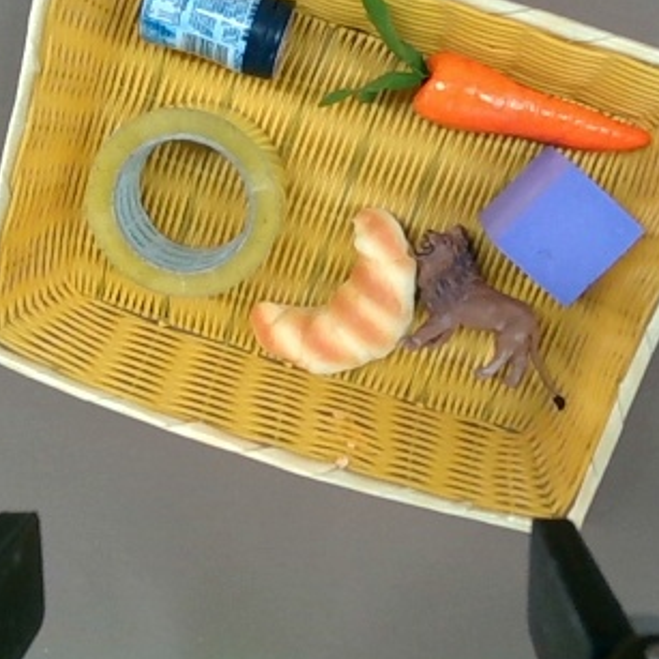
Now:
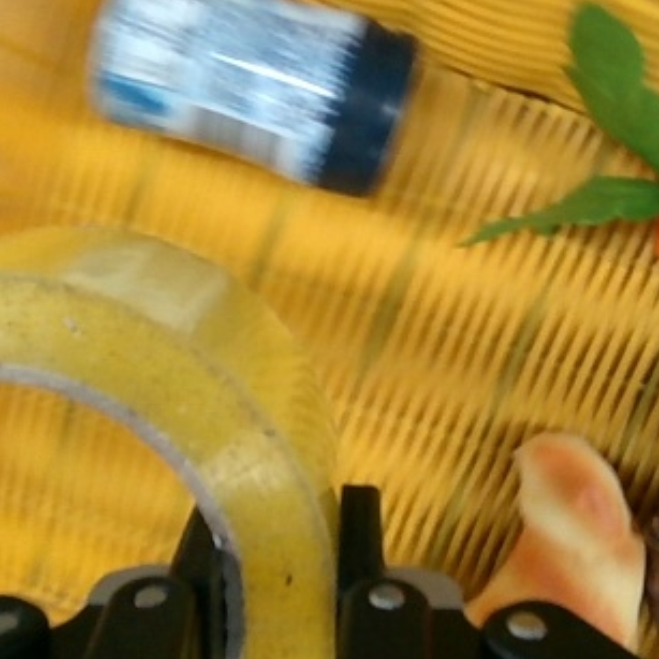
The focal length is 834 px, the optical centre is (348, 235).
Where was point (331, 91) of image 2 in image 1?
[250, 26]
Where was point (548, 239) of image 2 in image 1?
[368, 104]
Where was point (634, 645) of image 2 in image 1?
[410, 310]
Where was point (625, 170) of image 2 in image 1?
[407, 69]
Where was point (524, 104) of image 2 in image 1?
[354, 34]
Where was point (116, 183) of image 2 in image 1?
[147, 72]
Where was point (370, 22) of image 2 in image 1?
out of view
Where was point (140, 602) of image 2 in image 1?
on the gripper
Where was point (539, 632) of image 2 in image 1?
on the gripper
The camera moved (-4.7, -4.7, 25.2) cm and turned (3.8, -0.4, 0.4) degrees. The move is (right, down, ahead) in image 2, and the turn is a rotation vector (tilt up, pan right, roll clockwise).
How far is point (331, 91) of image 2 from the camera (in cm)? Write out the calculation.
In image 1: (250, 26)
Lens distortion: small
Corrected for the turn = (250, 26) rotated by (-3.8, 0.4, -0.4) degrees = (256, 85)
Parallax in x = 256 - 331 = -75 px
Pixels from centre = 256 - 348 = -92 px
Depth = (focal length * move right - pixels from centre * move ahead) / parallax = (834 * (-4.7) - (-92) * 25.2) / (-75) = (-3919.8 - (-2318.4)) / (-75) = -1601.4 / (-75) = 21.4 cm
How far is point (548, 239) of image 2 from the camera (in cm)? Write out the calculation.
In image 1: (368, 104)
Lens distortion: small
Corrected for the turn = (368, 104) rotated by (-3.8, 0.4, -0.4) degrees = (373, 160)
Parallax in x = 373 - 548 = -175 px
Pixels from centre = 373 - 348 = 25 px
Depth = (focal length * move right - pixels from centre * move ahead) / parallax = (834 * (-4.7) - 25 * 25.2) / (-175) = (-3919.8 - 630) / (-175) = -4549.8 / (-175) = 26.0 cm
